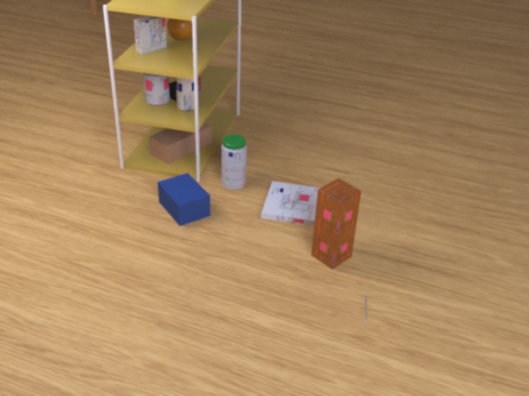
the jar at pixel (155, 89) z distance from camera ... 1.82 m
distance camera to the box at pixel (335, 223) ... 1.48 m
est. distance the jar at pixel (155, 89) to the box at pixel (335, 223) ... 0.68 m
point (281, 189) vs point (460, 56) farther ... point (460, 56)
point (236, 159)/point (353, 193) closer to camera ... point (353, 193)
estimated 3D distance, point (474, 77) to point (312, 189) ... 1.08 m
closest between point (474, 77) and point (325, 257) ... point (325, 257)
